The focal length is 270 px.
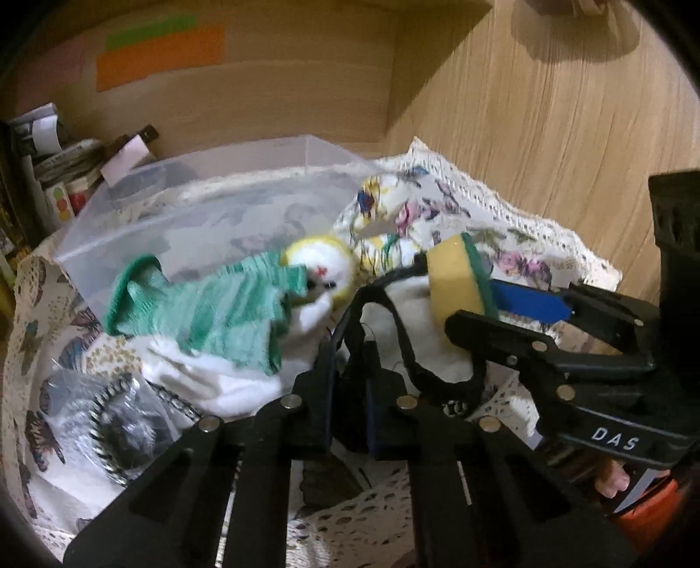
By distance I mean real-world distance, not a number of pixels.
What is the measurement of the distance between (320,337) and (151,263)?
113 mm

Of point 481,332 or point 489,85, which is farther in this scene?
point 489,85

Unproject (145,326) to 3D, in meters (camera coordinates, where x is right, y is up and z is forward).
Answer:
(-0.100, -0.022, 0.101)

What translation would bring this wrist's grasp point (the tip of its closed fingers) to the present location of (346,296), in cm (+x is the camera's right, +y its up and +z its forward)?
(-0.2, 2.6, 4.8)

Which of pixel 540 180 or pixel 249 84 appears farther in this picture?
pixel 249 84

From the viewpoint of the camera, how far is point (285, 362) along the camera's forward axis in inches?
4.79

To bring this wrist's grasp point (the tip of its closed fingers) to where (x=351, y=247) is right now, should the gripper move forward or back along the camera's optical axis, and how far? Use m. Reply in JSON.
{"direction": "forward", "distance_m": 0.069}

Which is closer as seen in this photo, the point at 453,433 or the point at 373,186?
the point at 453,433

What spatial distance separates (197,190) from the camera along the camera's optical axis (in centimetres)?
29.5

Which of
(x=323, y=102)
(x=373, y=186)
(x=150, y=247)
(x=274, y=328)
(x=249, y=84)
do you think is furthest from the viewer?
(x=323, y=102)

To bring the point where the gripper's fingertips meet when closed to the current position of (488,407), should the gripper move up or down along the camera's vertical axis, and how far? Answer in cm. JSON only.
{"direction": "down", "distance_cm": 3.6}

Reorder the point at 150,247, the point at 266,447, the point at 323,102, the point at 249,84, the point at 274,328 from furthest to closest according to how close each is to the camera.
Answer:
the point at 323,102 > the point at 249,84 > the point at 150,247 > the point at 274,328 > the point at 266,447

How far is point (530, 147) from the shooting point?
0.846 feet

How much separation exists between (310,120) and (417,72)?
21.5 cm

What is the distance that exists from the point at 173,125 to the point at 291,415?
431 millimetres

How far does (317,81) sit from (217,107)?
17.5 cm

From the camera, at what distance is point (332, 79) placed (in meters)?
0.373

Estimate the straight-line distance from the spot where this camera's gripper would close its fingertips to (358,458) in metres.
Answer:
0.054

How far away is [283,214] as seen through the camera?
0.922 ft

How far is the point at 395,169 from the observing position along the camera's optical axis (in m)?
0.418

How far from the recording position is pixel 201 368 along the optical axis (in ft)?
0.359

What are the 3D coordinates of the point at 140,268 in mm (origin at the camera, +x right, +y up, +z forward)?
(-118, 8, 118)

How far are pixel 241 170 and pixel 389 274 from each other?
0.759 feet

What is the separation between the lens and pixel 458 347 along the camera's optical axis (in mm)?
131

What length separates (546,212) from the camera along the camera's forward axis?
0.889 feet

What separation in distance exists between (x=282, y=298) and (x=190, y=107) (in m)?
0.381

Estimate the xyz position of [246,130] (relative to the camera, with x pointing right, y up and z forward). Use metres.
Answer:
(-0.168, 0.246, 0.362)
